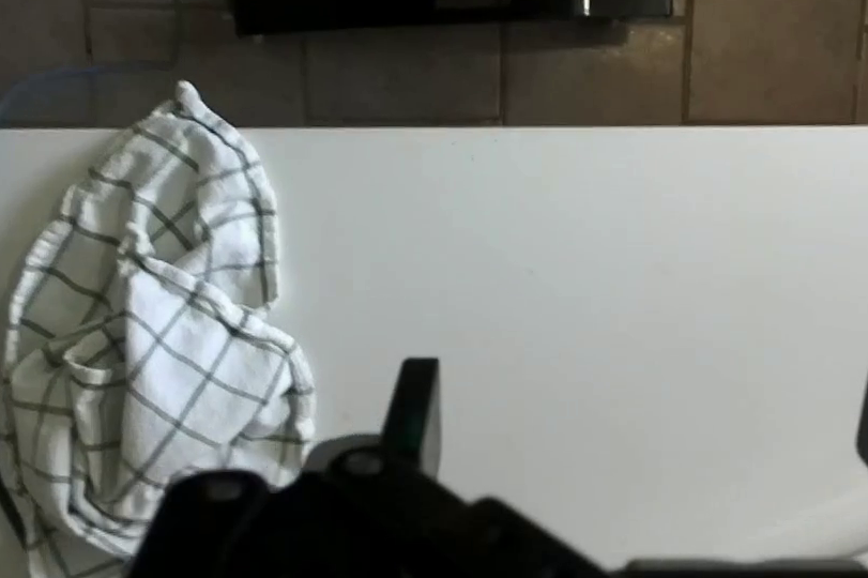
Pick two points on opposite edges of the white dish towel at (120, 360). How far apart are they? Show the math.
True size ≈ 16.8 cm
Edges: (1, 385), (276, 329)
Apparent size = √((276 − 1)² + (385 − 329)²) = 281 px
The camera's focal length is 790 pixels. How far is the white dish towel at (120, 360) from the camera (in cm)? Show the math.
Depth = focal length × true size / apparent size = 790 × 16.8 / 281 = 47.2 cm
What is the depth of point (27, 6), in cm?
124.6
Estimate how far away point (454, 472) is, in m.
0.58
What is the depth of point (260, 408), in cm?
51.6
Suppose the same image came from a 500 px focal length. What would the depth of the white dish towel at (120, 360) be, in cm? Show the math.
Depth = focal length × true size / apparent size = 500 × 16.8 / 281 = 29.9 cm
